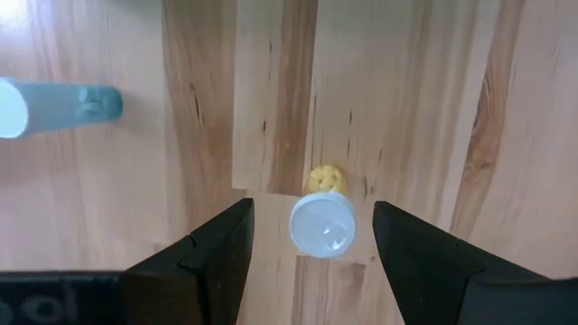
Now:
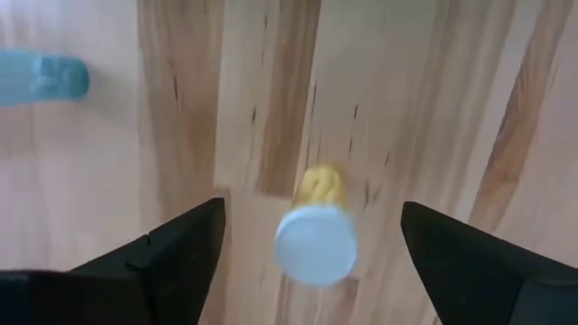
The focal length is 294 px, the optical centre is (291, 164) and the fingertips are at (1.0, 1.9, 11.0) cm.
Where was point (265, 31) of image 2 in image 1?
[270, 56]
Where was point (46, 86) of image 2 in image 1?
[89, 112]
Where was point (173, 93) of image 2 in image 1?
[195, 110]
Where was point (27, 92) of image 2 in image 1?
[73, 118]
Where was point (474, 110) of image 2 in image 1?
[450, 110]
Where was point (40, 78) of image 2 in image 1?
[84, 106]
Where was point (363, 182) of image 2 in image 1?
[361, 177]
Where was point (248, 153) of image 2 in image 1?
[261, 158]
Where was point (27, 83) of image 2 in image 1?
[74, 111]
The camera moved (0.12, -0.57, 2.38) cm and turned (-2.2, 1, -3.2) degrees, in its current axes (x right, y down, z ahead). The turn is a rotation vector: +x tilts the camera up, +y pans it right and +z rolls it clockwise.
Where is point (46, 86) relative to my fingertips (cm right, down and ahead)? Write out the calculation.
In image 1: (89, 112)
Lens distortion: small
Corrected for the turn = (89, 112) rotated by (2.2, -1, 3.2) degrees = (83, 88)
Parallax in x = 83 - 46 = 37 px
Pixels from centre = 83 - 291 = -208 px
Depth = (focal length · move right - pixels from centre · move ahead) / parallax = (294 · 0.12 - (-208) · 2.38) / 37 = (35.28 - (-495.04)) / 37 = 530.32 / 37 = 14.3 cm
Right of the camera ≈ -12.1 cm
Down from the camera ≈ -3.9 cm
Offset = (right, down, depth) - fingertips = (-12.1, -3.9, 14.3) - (1.0, 1.9, 11.0) = (-13.1, -5.8, 3.3) cm
Between the fingers? no
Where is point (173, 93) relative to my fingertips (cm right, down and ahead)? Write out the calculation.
In image 1: (195, 110)
Lens distortion: small
Corrected for the turn = (195, 110) rotated by (2.2, -1, 3.2) degrees = (192, 92)
Parallax in x = 192 - 173 = 19 px
Pixels from centre = 192 - 291 = -99 px
Depth = (focal length · move right - pixels from centre · move ahead) / parallax = (294 · 0.12 - (-99) · 2.38) / 19 = (35.28 - (-235.62)) / 19 = 270.9 / 19 = 14.3 cm
Right of the camera = (x - centre x) · depth / focal length = (173 - 291) · 14.3 / 294 = -5.7 cm
Down from the camera = (y - centre y) · depth / focal length = (93 - 164) · 14.3 / 294 = -3.5 cm
Offset = (right, down, depth) - fingertips = (-5.7, -3.5, 14.3) - (1.0, 1.9, 11.0) = (-6.7, -5.4, 3.3) cm
Between the fingers? no
